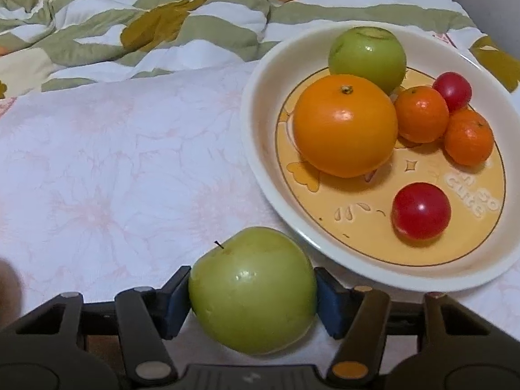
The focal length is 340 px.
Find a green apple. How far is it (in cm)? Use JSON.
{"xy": [251, 290], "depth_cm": 10.9}
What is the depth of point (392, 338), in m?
0.14
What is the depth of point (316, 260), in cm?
17.5
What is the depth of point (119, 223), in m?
0.19
